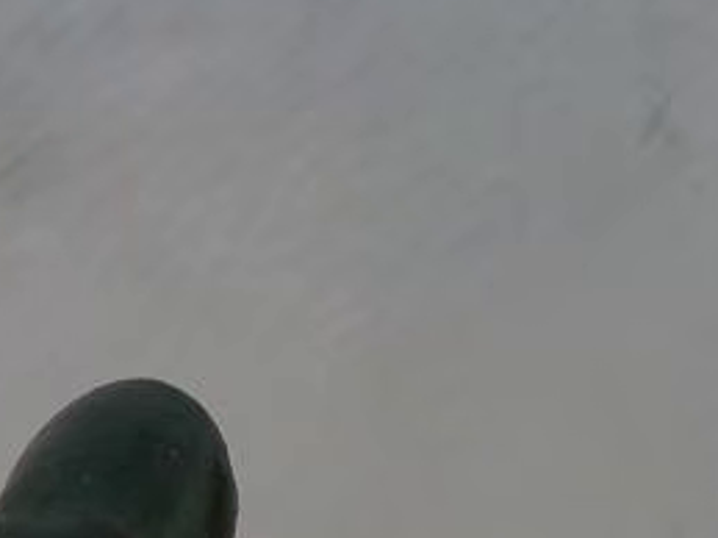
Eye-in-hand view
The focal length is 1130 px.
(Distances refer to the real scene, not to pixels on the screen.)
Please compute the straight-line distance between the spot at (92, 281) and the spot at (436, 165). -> Approximately 0.076 m.
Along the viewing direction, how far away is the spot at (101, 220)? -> It's roughly 0.242 m from the lens.
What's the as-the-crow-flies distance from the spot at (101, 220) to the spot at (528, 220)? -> 0.091 m or so.
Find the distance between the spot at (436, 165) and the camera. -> The spot at (436, 165) sits about 0.247 m away.
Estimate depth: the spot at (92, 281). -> Somewhere near 0.247 m.
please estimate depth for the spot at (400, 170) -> Looks like 0.247 m.
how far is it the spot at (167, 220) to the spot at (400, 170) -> 0.049 m
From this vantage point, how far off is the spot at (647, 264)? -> Around 0.267 m.
